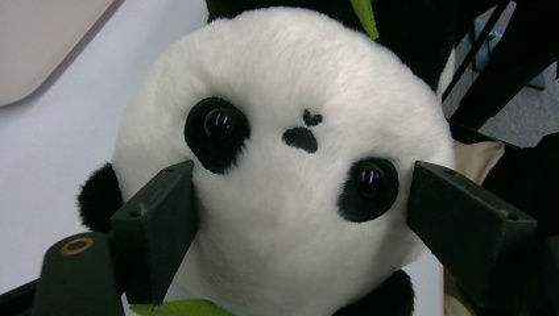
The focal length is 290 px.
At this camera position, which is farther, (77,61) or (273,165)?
(77,61)

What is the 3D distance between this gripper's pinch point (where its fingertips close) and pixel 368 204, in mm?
29

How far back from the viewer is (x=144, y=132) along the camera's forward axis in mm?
98

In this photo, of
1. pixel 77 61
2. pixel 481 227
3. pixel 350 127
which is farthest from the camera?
pixel 77 61

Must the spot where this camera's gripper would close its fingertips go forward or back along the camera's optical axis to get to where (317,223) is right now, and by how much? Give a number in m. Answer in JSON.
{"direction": "back", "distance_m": 0.023}

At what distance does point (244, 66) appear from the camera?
89 millimetres

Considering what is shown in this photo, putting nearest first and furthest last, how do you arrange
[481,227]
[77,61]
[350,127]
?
[481,227] → [350,127] → [77,61]

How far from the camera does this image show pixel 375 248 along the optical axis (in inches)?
3.81

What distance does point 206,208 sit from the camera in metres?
0.096

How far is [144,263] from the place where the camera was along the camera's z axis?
6.2 cm

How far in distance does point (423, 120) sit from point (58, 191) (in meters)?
0.201

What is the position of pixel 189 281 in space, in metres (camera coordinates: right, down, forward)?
(-0.035, 0.048, 0.112)

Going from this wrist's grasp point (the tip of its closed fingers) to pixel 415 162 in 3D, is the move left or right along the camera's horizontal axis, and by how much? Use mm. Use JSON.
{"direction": "right", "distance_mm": 35}

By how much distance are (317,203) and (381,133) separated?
0.030 m

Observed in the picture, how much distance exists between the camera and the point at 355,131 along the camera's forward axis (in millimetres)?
88

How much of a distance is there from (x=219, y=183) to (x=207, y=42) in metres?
0.045

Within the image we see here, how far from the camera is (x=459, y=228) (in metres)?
0.070

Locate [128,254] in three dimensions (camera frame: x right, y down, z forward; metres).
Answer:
(-0.033, 0.021, 0.062)

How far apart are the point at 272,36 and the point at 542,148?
1.230ft

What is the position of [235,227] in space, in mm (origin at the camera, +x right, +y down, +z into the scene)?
(-15, 23, 94)

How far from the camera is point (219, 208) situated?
94mm

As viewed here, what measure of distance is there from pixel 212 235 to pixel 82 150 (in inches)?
5.53

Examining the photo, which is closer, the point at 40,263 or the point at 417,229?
the point at 417,229

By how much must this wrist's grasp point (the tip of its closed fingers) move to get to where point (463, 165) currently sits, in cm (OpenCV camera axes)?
(21.0, 0.1, 22.6)

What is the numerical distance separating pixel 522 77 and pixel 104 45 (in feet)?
1.687

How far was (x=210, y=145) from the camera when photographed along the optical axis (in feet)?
0.307
